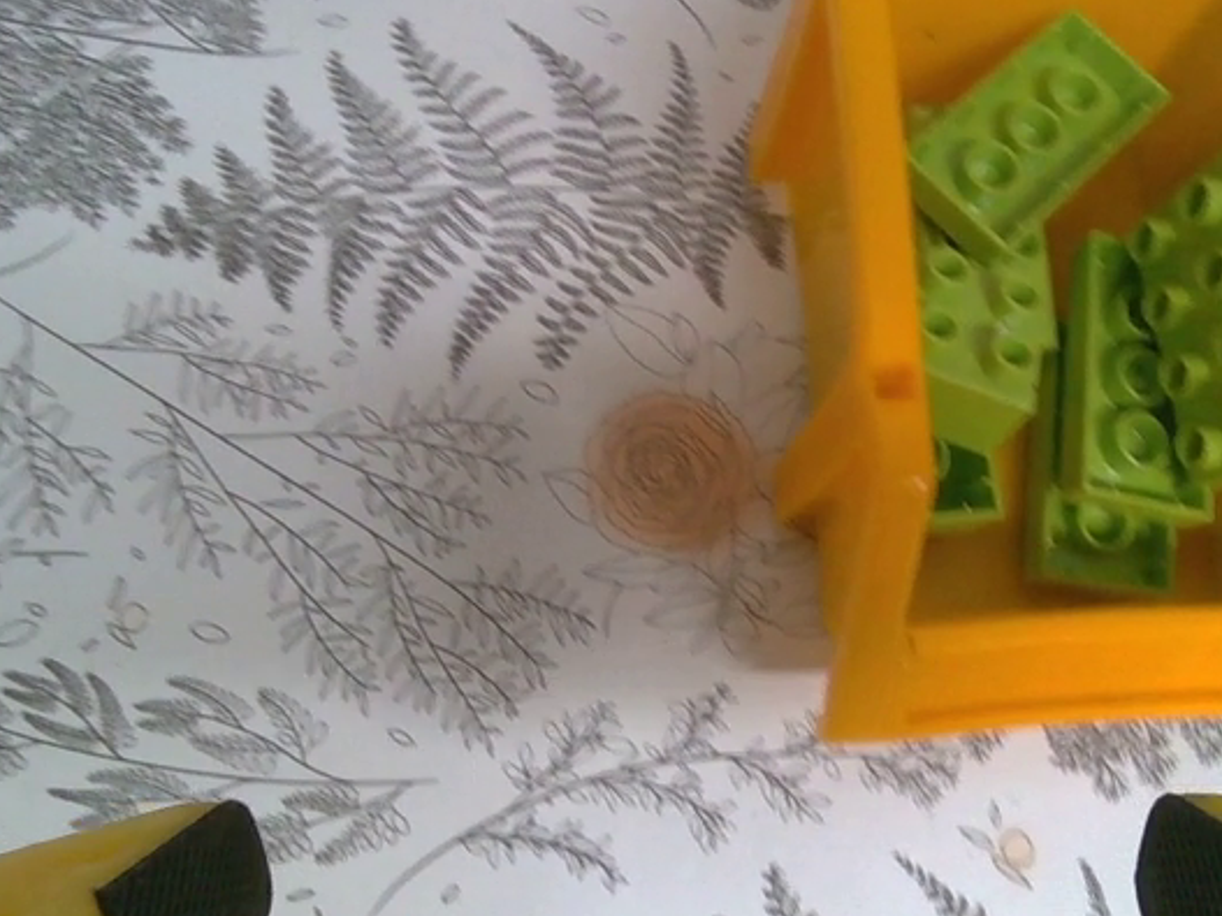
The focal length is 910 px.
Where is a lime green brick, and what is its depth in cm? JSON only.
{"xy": [1012, 149], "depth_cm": 20.4}
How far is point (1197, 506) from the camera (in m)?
0.198
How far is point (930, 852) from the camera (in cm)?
20.0
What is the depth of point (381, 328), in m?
0.216
